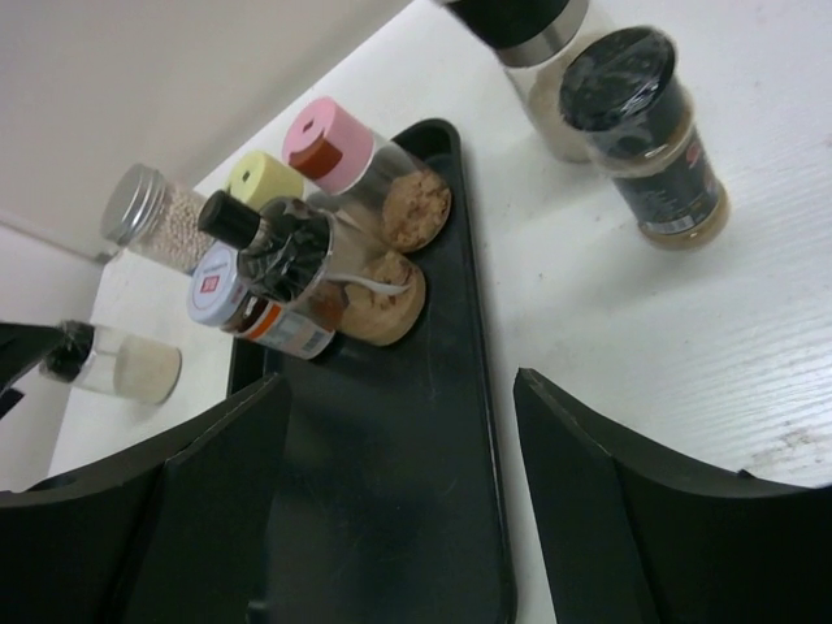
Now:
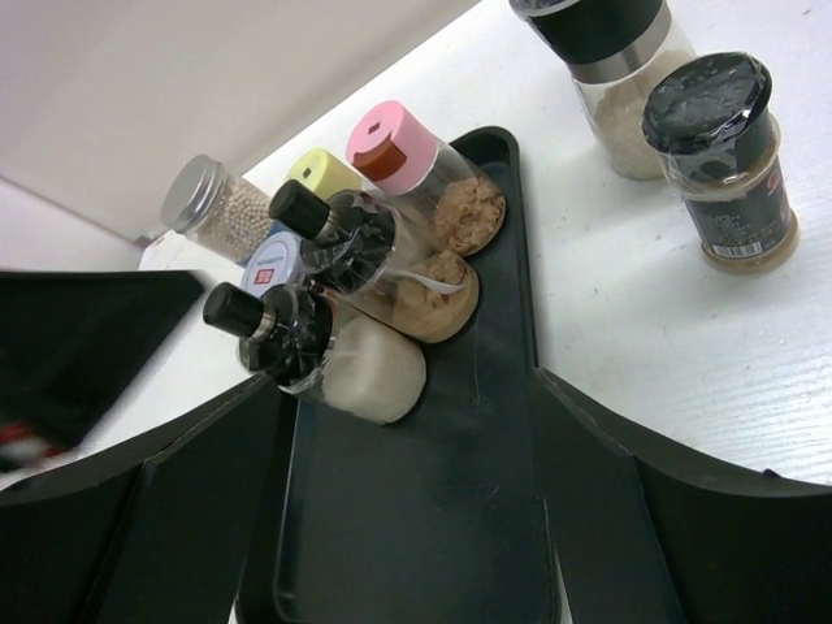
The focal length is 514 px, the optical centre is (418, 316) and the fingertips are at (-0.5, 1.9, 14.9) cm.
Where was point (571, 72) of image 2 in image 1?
[497, 57]
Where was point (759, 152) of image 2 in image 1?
[674, 125]
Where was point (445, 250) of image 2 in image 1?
[389, 250]
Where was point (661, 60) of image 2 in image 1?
[582, 40]
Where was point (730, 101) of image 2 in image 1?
[637, 75]
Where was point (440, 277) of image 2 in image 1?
[386, 278]
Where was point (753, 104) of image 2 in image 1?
[659, 76]
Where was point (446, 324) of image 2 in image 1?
[394, 325]
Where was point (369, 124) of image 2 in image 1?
[304, 122]
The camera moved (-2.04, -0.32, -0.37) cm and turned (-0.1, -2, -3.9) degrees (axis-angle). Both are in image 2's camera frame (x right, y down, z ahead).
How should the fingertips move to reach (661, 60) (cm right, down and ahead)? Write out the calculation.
Same point in image 1: (582, 40)
Lens distortion: small
Corrected for the turn = (582, 40) rotated by (0.1, 2, 3.9) degrees = (621, 48)
Shift in x = 621 - 661 = -40 px
Pixels from centre = 621 - 418 = 203 px
Depth = (focal length * move right - pixels from centre * move ahead) / shift = (514 * (-2.04) - 203 * (-0.37)) / (-40) = (-1048.56 - (-75.11)) / (-40) = -973.45 / (-40) = 24.3 cm
Right of the camera: about 11.7 cm
Down from the camera: about -12.3 cm
From the fingertips = (right, down, depth) - fingertips = (11.7, -12.3, 24.3) - (-0.5, 1.9, 14.9) = (12.2, -14.2, 9.4) cm
Would the fingertips close on that exact spot? no
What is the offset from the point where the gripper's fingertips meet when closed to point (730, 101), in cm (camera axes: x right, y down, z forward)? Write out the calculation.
Same point in image 1: (637, 75)
Lens distortion: small
Corrected for the turn = (637, 75) rotated by (0.1, 2, 3.9) degrees = (675, 86)
Shift in x = 675 - 730 = -55 px
Pixels from centre = 675 - 418 = 257 px
Depth = (focal length * move right - pixels from centre * move ahead) / shift = (514 * (-2.04) - 257 * (-0.37)) / (-55) = (-1048.56 - (-95.09)) / (-55) = -953.47 / (-55) = 17.3 cm
Right of the camera: about 10.7 cm
Down from the camera: about -7.4 cm
From the fingertips = (right, down, depth) - fingertips = (10.7, -7.4, 17.3) - (-0.5, 1.9, 14.9) = (11.2, -9.3, 2.4) cm
Would the fingertips close on that exact spot? no
